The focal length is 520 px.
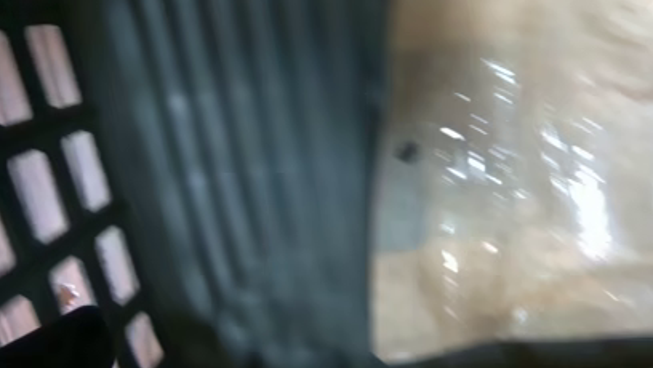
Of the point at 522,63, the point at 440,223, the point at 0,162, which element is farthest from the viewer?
the point at 440,223

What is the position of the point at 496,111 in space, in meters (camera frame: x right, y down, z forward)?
(0.061, -0.026, 0.180)

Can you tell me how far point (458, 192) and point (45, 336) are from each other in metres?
0.144

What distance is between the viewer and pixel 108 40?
0.600 feet

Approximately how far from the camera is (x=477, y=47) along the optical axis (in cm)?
17.7

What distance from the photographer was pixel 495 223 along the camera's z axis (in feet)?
0.632

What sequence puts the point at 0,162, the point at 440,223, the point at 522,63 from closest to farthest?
the point at 0,162 → the point at 522,63 → the point at 440,223

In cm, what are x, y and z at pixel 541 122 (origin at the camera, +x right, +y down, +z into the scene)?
(7.7, -2.2, 17.8)

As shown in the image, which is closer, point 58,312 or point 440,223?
point 58,312

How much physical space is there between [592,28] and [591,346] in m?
0.125

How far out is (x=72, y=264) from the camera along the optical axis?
16.9 cm

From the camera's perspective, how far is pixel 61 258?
164mm

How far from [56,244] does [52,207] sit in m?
0.011

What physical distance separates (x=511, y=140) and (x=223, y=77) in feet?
0.348

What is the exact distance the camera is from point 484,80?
0.179 m

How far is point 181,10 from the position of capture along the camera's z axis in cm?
18.2

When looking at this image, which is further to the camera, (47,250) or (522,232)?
(522,232)

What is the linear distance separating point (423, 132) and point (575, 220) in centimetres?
6.6

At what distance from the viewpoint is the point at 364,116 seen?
0.189 metres

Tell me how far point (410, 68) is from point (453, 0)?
1.08 inches

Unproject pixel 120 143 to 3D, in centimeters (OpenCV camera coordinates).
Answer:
(-7.3, -1.5, 19.2)

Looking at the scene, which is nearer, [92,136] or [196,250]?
[92,136]

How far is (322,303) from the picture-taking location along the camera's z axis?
21.4cm
